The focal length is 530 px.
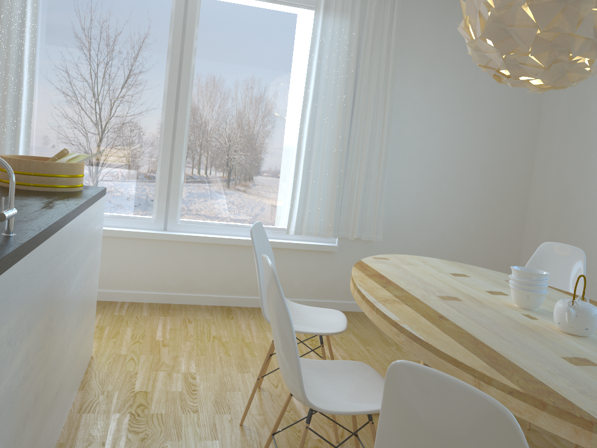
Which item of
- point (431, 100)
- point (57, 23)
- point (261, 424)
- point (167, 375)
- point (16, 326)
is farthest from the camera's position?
point (431, 100)

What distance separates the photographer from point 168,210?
13.6ft

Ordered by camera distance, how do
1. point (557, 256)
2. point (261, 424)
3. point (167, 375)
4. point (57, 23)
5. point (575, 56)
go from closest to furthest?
point (575, 56), point (261, 424), point (167, 375), point (557, 256), point (57, 23)

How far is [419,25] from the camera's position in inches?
166

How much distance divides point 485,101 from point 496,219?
102 cm

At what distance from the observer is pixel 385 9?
411 centimetres

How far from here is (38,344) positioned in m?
1.68

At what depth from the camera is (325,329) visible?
2.50 m

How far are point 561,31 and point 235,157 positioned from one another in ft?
9.19

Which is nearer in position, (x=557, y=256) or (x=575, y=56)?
(x=575, y=56)

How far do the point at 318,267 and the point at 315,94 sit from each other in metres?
1.38

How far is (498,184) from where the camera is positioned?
4600 millimetres

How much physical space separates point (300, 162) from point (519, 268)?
7.16ft

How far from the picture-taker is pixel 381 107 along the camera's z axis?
166 inches

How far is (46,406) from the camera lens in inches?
75.3

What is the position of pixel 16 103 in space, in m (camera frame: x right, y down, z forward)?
(-1.94, -0.83, 3.65)

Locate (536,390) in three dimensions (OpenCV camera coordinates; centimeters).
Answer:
(60, 42, 138)

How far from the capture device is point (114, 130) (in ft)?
12.9

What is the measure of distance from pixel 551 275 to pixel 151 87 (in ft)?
9.86

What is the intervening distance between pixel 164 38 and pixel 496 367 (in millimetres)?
3368

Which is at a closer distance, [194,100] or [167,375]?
[167,375]

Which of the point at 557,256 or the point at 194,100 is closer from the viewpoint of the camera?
the point at 557,256

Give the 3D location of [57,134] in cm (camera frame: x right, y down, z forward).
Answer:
(-175, -65, 386)
